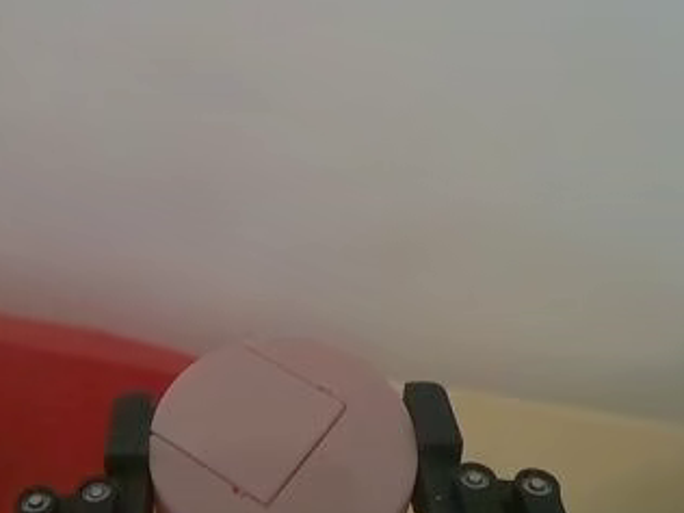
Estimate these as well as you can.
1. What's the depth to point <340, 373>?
0.167 m
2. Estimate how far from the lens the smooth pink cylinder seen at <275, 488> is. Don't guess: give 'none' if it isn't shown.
0.150 m
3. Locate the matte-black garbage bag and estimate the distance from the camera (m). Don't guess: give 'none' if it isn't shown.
none
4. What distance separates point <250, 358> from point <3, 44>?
0.190 m
